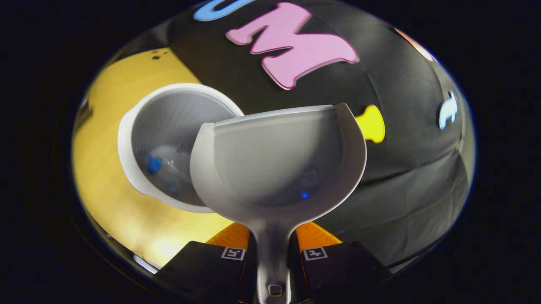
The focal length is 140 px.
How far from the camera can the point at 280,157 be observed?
156mm

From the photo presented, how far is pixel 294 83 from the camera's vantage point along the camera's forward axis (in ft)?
1.15

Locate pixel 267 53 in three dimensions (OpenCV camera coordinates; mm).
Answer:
(-11, -345, 297)

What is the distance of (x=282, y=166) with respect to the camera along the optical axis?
6.10 inches

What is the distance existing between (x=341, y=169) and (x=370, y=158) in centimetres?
35.2

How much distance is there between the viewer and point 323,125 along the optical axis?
153mm

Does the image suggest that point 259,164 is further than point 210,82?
No

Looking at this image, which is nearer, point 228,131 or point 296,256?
point 296,256

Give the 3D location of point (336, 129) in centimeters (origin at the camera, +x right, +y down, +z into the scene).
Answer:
(8.0, -3.6, 15.1)

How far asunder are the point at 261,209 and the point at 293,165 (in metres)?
0.07

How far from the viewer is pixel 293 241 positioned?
0.267ft

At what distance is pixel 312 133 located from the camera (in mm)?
154

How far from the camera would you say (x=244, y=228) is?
10.1cm

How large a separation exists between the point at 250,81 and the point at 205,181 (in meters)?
0.40

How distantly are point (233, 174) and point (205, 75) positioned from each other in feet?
1.68

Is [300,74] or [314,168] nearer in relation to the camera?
[314,168]

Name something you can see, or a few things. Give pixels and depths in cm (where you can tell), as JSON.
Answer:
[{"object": "grey plastic dustpan", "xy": [277, 164], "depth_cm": 15.6}, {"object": "white ribbed garbage bin", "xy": [139, 169]}]

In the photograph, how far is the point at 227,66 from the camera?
358 mm
